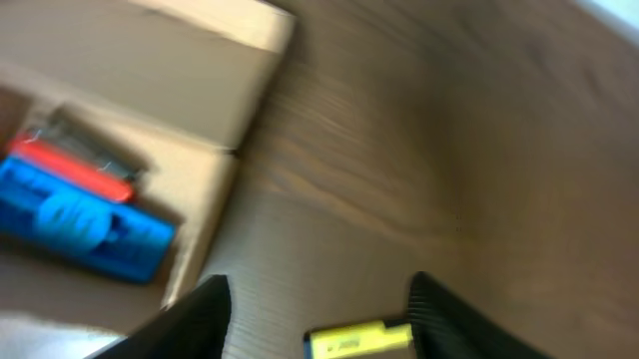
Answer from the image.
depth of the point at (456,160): 355 millimeters
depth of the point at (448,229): 353 millimeters
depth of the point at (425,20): 350 millimeters
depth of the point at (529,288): 370 millimeters
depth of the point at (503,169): 365 millimeters
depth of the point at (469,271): 357 millimeters
